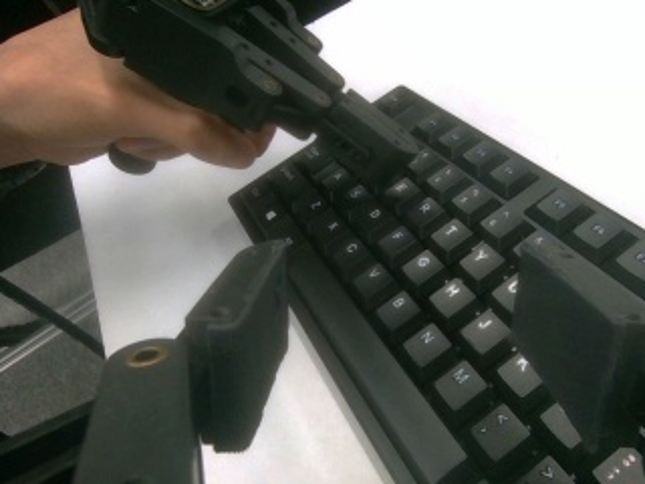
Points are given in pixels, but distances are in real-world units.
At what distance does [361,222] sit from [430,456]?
0.105 metres

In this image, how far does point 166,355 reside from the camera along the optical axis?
68mm

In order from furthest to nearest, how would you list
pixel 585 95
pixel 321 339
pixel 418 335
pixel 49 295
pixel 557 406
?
pixel 49 295 > pixel 585 95 > pixel 321 339 > pixel 418 335 > pixel 557 406

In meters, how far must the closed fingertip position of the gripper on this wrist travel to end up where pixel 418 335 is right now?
0.058

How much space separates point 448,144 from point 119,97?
15.0cm

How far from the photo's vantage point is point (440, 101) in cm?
27.6

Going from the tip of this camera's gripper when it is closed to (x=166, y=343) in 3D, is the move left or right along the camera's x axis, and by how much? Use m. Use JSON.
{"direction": "left", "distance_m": 0.043}

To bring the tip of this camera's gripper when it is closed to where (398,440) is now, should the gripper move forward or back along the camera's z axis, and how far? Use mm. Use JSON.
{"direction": "forward", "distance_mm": 32}

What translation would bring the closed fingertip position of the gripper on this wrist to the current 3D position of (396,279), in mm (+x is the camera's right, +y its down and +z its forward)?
(12, 9, 74)

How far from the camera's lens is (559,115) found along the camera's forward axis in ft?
0.765

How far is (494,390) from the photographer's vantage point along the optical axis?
0.469ft

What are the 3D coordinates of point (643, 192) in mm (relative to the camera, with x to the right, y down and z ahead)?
(147, -23, 186)

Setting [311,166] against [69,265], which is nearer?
[311,166]

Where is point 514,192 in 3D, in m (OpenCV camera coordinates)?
(0.086, -0.022, 0.187)

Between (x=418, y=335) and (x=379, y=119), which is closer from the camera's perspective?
(x=418, y=335)

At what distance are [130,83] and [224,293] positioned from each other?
147 mm

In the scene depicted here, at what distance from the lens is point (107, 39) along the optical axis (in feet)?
0.540

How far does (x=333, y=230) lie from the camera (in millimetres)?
209

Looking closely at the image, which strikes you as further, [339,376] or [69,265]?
[69,265]

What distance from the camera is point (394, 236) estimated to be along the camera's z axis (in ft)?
0.632

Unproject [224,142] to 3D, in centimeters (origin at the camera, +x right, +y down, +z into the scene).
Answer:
(-4.3, -4.4, 19.8)

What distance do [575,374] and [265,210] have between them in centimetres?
18.4

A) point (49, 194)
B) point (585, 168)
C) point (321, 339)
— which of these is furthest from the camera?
point (49, 194)

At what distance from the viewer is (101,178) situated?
1.149 feet

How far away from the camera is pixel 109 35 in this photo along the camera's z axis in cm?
16.3

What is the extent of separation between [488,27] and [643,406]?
31.7 cm

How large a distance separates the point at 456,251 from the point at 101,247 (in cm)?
23.0
